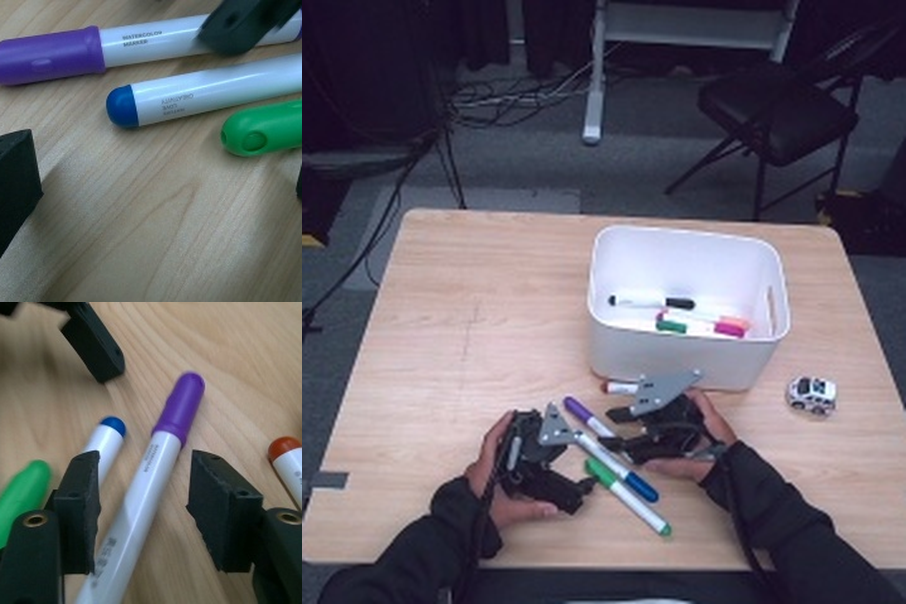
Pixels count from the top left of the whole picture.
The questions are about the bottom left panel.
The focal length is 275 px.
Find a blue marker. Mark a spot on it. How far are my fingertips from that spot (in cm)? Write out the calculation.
Where the fingertips would meet: at (143, 468), depth ≈ 11.2 cm
Blue marker: at (107, 430), depth ≈ 12.7 cm
Ahead = object depth - fingertip depth = 12.7 - 11.2 = 1.5 cm
Right of the fingertips ≈ -1.5 cm
Down from the fingertips ≈ -1.7 cm
Straight-line distance = √(ahead² + right² + down²) = √(1.5² + (-1.5)² + (-1.7)²) = 2.7 cm
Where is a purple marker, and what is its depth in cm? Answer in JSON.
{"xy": [176, 409], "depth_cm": 13.3}
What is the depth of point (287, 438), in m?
0.127
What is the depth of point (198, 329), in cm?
19.2
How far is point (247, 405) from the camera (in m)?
0.155
